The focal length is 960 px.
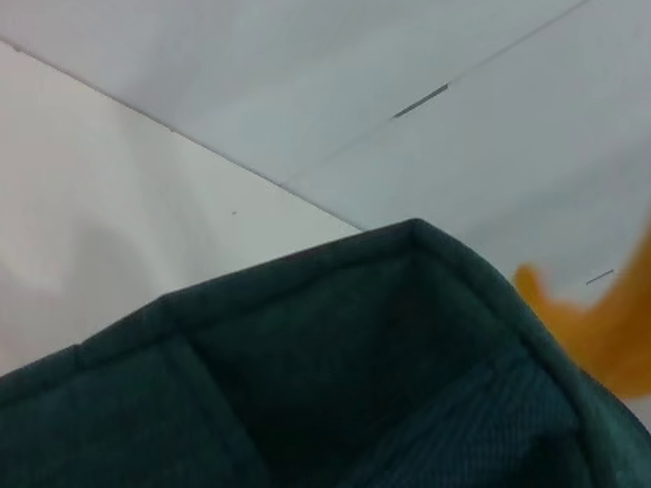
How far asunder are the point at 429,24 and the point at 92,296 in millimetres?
267

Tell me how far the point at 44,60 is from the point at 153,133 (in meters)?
0.091

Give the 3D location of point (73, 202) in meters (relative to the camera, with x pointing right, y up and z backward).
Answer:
(-0.119, 0.020, -0.461)

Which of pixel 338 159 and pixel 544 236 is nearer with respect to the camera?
pixel 338 159

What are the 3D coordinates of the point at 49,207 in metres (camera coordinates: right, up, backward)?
(-0.125, 0.017, -0.441)

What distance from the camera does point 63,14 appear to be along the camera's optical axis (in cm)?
46.7

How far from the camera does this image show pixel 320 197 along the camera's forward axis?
75.1 centimetres

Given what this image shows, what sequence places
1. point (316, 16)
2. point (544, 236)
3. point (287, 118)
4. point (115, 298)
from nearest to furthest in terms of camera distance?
point (115, 298), point (316, 16), point (287, 118), point (544, 236)

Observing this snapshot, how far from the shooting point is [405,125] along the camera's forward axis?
68.5cm

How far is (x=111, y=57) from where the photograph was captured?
1.667 feet

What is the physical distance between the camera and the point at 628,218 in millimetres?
1087

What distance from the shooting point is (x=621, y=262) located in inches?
48.82

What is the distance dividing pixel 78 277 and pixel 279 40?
18.9 centimetres

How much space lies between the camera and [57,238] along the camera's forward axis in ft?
1.423

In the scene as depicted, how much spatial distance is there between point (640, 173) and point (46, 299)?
0.715 m

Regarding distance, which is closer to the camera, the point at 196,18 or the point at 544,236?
the point at 196,18

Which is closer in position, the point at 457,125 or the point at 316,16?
the point at 316,16

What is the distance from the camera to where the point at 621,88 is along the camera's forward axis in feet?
2.477

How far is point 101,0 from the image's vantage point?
1.527ft

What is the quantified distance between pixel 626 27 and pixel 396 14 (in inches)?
7.86

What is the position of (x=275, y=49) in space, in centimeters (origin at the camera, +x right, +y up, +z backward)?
(-2.9, 11.1, -54.7)

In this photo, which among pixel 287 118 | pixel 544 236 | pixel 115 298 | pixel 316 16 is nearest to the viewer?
pixel 115 298

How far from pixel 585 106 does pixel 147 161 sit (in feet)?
1.242
